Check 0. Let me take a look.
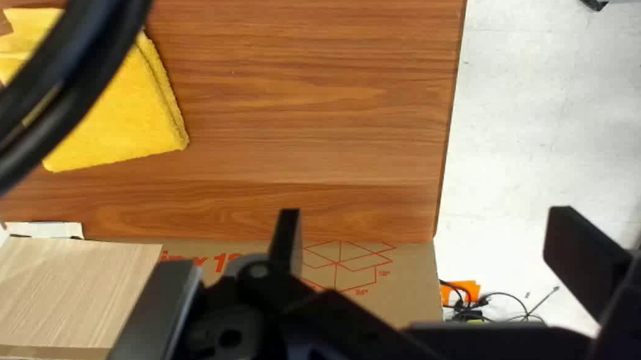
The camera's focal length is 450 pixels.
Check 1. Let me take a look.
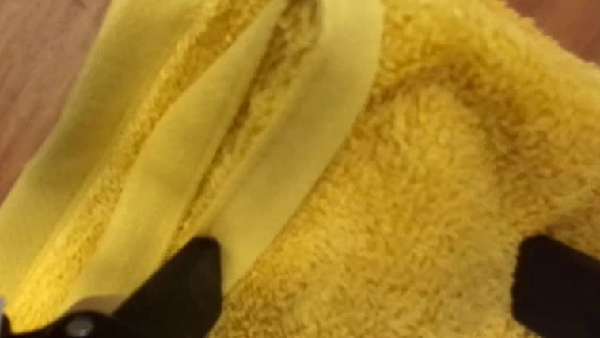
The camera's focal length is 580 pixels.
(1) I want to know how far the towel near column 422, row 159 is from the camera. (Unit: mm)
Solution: 138 mm
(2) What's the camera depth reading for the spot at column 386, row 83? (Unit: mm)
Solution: 136 mm
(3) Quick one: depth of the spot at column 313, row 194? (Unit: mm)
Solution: 142 mm
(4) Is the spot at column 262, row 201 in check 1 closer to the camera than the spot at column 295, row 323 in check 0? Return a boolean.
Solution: false
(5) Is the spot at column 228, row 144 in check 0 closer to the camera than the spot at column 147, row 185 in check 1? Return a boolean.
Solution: false
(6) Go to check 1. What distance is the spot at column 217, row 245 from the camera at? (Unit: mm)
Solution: 140 mm
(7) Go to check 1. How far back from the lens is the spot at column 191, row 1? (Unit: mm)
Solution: 132 mm
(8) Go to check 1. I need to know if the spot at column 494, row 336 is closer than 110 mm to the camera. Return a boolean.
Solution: false
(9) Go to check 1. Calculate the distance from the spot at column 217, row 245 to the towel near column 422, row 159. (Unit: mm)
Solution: 53 mm
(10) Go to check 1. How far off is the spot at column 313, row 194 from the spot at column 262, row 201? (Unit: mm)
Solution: 13 mm
